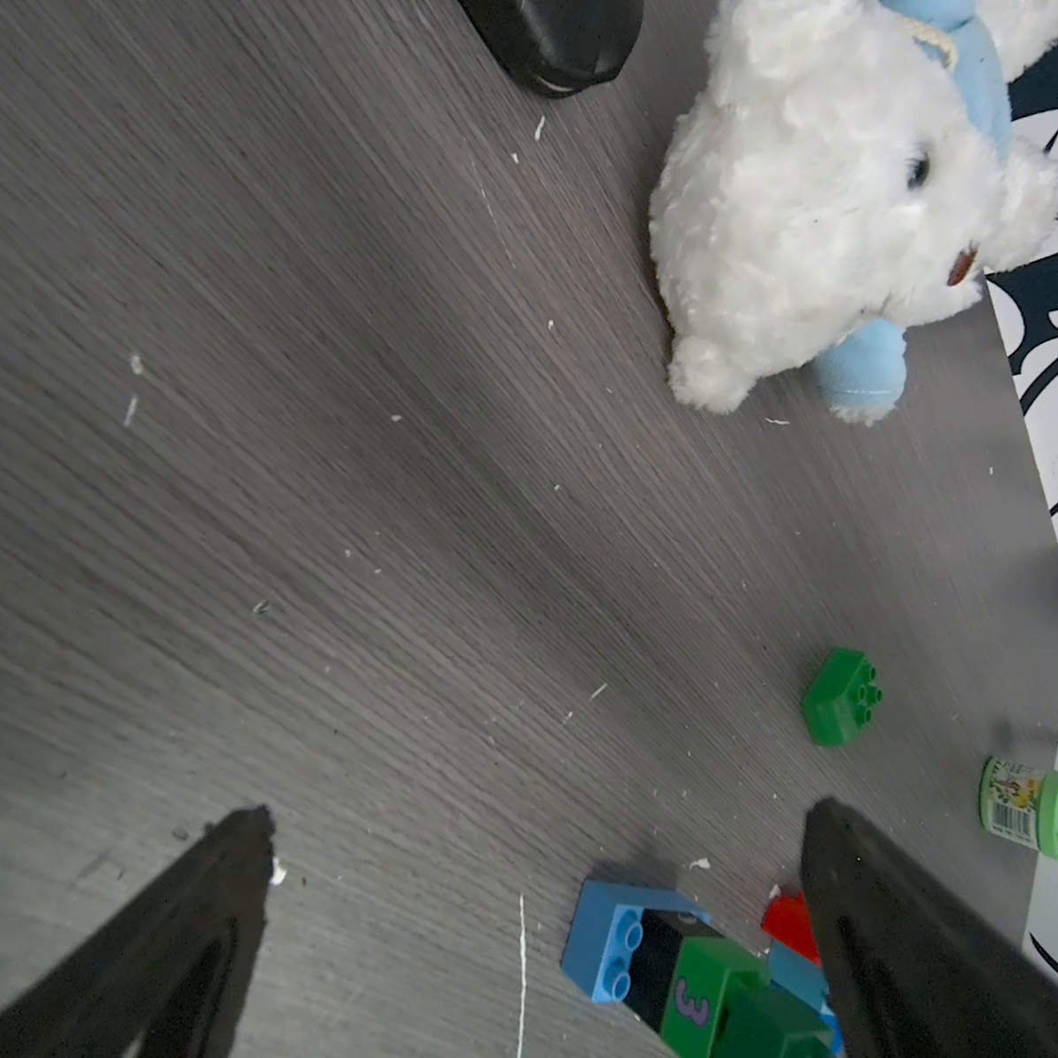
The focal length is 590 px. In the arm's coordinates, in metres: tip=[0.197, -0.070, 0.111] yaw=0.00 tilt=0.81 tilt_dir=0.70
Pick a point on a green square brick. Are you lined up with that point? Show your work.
Green square brick: pixel (771, 1026)
Going straight down, the gripper lands at: (319, 699)
Error right in the image ≈ 0.118 m
Error up in the image ≈ -0.102 m
Image right, in the arm's axes = (cos(yaw), sin(yaw)) = (cos(0.00), sin(0.00)) = (1.000, 0.000)
Image up, in the arm's axes = (-sin(yaw), cos(yaw)) = (0.000, 1.000)
Move = error right * image right + error up * image up = 0.118 * (1.000, 0.000) + (-0.102) * (0.000, 1.000) = (0.118, -0.102) m
Goal = tip + move = (0.197, -0.070) + (0.118, -0.102) = (0.315, -0.172) m
Length of the move = sqrt(0.118^2 + (-0.102)^2) = 0.156 m
Lined up (within 0.02 m)? 0.156 >= 0.02, so no
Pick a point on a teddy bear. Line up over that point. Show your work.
Teddy bear: pixel (853, 185)
Going straight down, the gripper lands at: (319, 699)
Error right in the image ≈ 0.133 m
Error up in the image ≈ 0.146 m
Image right, in the arm's axes = (cos(yaw), sin(yaw)) = (cos(0.00), sin(0.00)) = (1.000, 0.000)
Image up, in the arm's axes = (-sin(yaw), cos(yaw)) = (0.000, 1.000)
Move = error right * image right + error up * image up = 0.133 * (1.000, 0.000) + 0.146 * (0.000, 1.000) = (0.133, 0.146) m
Goal = tip + move = (0.197, -0.070) + (0.133, 0.146) = (0.330, 0.076) m
Length of the move = sqrt(0.133^2 + 0.146^2) = 0.197 m
Lined up already (within 0.02 m)? 0.197 >= 0.02, so no
